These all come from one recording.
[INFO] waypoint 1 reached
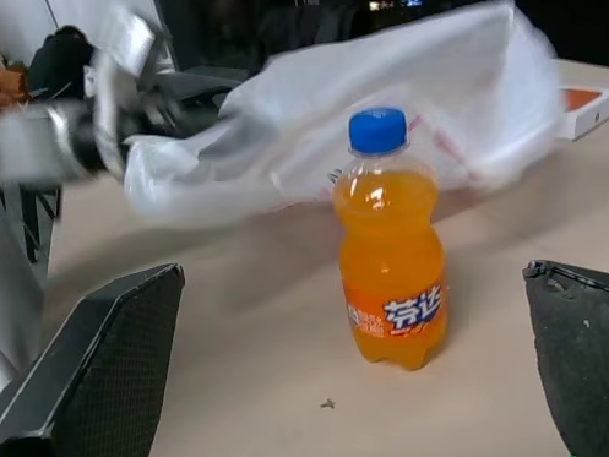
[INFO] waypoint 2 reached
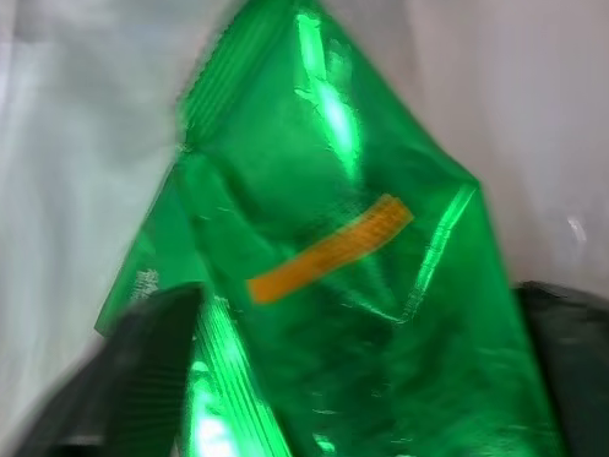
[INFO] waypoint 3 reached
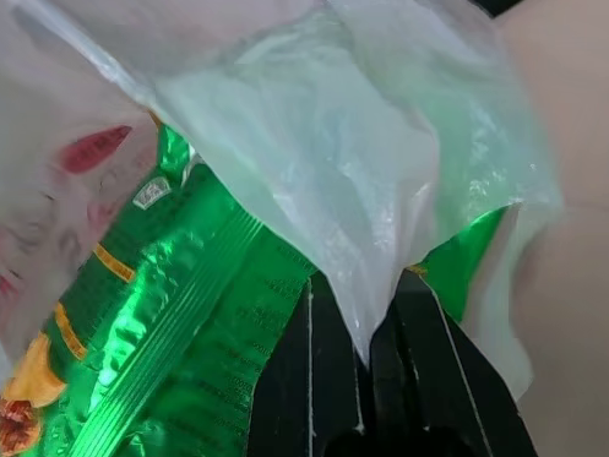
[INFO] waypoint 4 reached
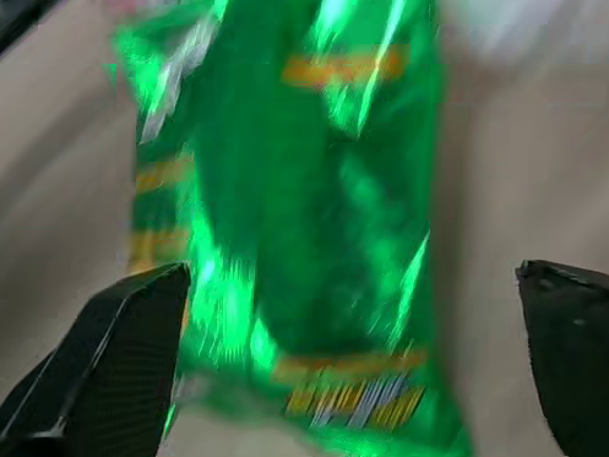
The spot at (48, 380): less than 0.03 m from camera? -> no
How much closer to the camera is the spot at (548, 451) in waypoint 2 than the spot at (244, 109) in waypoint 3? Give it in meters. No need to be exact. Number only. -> 0.02
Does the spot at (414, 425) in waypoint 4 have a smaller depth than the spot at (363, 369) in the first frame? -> yes
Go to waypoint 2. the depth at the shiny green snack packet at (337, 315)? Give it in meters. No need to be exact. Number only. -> 0.10
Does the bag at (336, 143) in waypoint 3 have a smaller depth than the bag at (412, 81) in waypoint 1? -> yes
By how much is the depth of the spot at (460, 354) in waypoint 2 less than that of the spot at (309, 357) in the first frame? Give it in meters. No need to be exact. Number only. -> 0.23
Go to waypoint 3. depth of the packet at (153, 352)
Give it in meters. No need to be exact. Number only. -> 0.10
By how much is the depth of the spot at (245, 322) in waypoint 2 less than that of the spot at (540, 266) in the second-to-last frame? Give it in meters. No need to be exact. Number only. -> 0.06
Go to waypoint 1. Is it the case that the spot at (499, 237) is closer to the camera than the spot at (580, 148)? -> yes
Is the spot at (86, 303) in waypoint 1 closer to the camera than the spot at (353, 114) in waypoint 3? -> yes
